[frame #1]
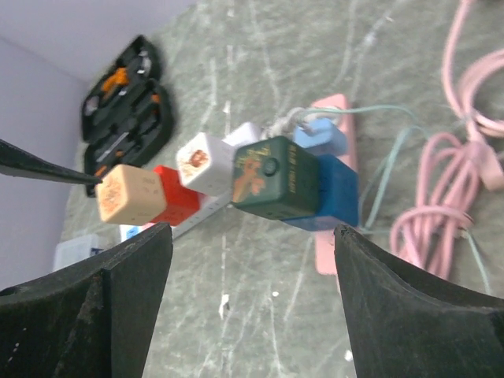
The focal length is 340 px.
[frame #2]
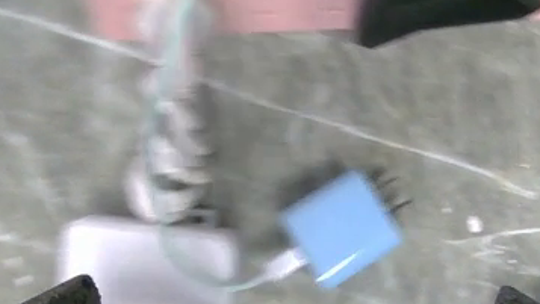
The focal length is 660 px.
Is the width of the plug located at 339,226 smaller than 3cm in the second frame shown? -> Nope.
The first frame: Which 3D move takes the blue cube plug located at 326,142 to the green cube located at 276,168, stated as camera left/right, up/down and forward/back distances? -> Left: 5.3cm / down: 3.1cm / back: 7.4cm.
